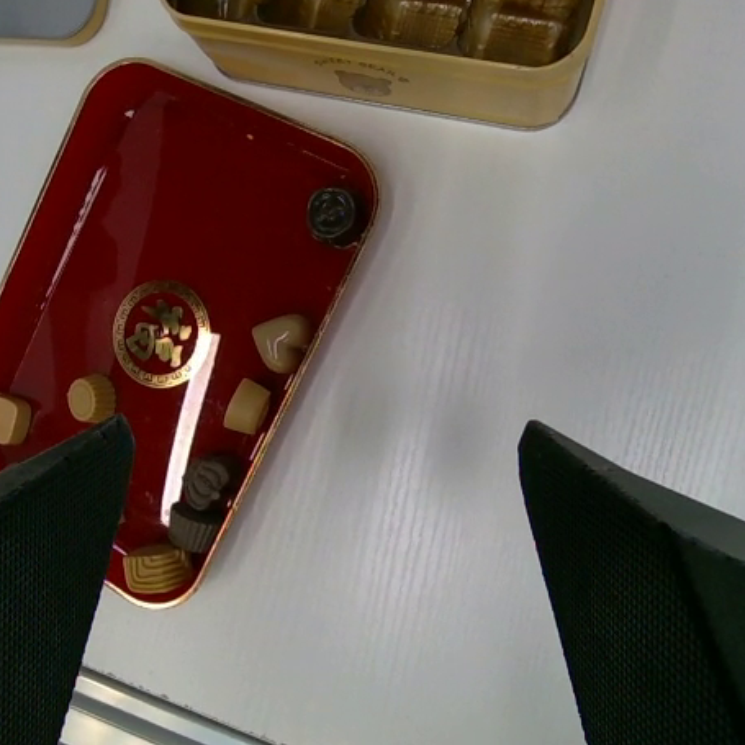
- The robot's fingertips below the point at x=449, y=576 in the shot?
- No.
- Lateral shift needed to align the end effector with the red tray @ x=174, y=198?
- About 3.1 inches to the left, I think.
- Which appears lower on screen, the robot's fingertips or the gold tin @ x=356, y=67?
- The robot's fingertips are lower in the photo.
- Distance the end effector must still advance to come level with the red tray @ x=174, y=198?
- Approx. 7.5 inches.
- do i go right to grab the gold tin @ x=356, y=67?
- Yes.
